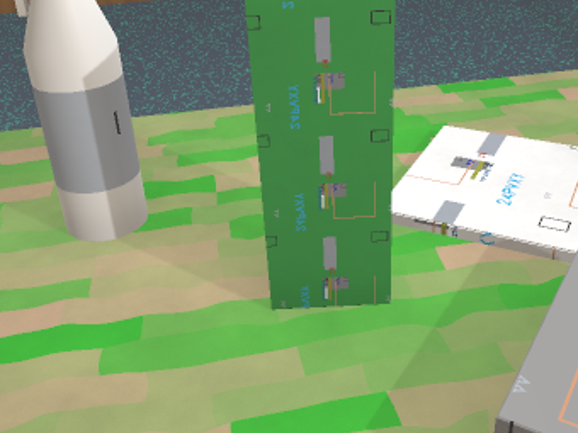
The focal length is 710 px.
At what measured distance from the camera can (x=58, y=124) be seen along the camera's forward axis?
0.478 m

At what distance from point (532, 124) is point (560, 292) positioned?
0.321 meters

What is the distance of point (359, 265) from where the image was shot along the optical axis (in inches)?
16.83

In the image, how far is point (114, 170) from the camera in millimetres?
502

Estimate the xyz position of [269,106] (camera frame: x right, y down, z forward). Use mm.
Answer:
(-10, -58, 374)

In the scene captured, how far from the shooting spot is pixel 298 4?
1.135 ft

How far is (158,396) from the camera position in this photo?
0.390m

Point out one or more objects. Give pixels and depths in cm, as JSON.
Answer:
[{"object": "bottle", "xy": [77, 80], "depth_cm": 46.2}, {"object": "box", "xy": [323, 126], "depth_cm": 38.0}, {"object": "book", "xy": [563, 197], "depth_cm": 52.0}]

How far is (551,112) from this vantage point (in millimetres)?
674

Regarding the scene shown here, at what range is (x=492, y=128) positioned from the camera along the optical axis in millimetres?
652

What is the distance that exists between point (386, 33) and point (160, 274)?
0.753 ft

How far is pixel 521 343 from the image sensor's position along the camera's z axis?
1.330 ft

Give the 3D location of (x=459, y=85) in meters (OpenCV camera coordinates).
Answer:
(0.182, -0.139, 0.745)
